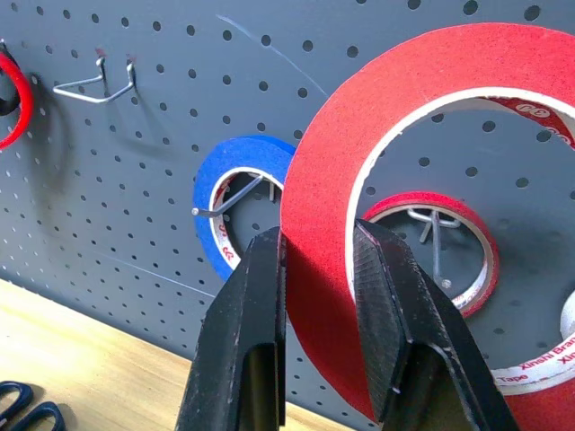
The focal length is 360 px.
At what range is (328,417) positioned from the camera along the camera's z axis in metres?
0.330

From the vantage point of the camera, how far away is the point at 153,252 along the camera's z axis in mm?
334

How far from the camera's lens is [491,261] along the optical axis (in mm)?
191

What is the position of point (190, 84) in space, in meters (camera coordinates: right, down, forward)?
(-0.060, -0.084, 0.232)

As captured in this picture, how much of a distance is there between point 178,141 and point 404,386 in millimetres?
232

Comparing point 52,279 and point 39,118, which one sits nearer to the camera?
point 39,118

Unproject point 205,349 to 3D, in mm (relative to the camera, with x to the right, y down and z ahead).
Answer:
(-14, 24, 62)

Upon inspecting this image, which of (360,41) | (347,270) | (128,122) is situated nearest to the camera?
(347,270)

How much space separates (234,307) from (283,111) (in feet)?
0.558

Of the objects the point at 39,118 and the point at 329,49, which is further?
the point at 39,118

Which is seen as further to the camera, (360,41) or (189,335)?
(189,335)

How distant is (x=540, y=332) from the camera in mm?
220

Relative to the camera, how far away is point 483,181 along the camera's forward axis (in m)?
0.193

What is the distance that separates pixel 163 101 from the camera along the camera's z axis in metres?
0.246

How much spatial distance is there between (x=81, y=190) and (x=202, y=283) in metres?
0.141

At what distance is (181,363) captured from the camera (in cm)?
36.3

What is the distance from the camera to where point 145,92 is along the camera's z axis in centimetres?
24.8

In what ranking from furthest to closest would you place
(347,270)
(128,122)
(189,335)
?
(189,335)
(128,122)
(347,270)

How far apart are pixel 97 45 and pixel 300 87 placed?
0.495ft

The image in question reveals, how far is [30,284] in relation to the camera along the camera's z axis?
1.494ft

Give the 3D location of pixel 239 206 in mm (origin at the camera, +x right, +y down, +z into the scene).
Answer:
(-31, -5, 255)

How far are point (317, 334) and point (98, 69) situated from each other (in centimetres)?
25.5

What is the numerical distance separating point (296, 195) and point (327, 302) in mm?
29
